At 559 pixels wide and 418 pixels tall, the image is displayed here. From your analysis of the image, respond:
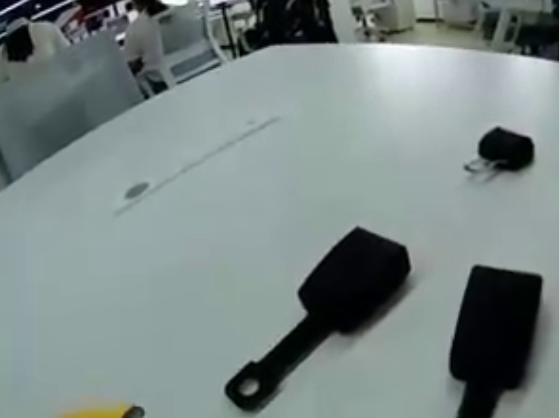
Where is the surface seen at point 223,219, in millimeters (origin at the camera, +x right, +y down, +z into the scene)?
(-60, 11, 430)

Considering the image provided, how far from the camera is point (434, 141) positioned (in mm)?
447

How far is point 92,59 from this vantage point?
3.496 feet

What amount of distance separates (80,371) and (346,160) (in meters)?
0.360

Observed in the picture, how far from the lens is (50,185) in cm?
72.3

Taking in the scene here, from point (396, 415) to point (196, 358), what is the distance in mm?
152

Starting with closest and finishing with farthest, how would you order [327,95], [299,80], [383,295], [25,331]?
[383,295] → [25,331] → [327,95] → [299,80]

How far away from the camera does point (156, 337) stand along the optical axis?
0.315 metres

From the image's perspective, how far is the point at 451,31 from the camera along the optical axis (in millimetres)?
3525

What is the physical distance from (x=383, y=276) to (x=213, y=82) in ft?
2.705

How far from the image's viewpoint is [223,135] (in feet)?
2.092

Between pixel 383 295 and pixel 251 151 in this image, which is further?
pixel 251 151

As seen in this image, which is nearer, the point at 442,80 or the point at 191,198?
the point at 191,198

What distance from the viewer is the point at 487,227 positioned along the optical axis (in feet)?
1.010

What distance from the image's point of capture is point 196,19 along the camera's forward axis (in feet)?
7.924

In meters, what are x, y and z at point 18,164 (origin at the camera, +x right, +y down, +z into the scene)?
(-0.748, -0.125, 0.964)

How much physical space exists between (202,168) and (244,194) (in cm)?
12.4

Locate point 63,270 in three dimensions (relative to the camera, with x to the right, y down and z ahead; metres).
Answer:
(-0.270, 0.073, 0.444)

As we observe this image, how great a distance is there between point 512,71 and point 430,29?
3.800 m

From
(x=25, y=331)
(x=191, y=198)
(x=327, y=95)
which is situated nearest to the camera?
(x=25, y=331)

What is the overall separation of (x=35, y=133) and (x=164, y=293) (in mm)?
910

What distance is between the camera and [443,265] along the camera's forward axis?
11.38 inches

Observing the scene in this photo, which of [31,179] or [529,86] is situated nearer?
[529,86]
